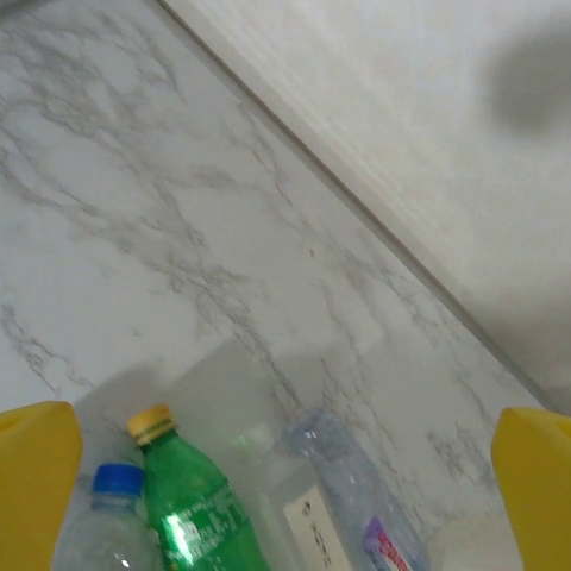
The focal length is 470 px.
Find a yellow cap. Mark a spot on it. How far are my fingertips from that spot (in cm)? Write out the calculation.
Where the fingertips would meet: pixel (286, 428), depth ~ 9.5 cm
Yellow cap: pixel (152, 424), depth ~ 30.8 cm
Ahead = object depth - fingertip depth = 30.8 - 9.5 = 21.3 cm
Right of the fingertips ~ -8.6 cm
Down from the fingertips ~ 6.3 cm
Distance = sqrt(ahead**2 + right**2 + down**2) = sqrt(21.3**2 + (-8.6)**2 + 6.3**2) = 23.8 cm
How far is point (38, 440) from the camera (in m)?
0.082
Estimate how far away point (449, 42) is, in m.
0.411
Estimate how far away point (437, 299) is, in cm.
58.6
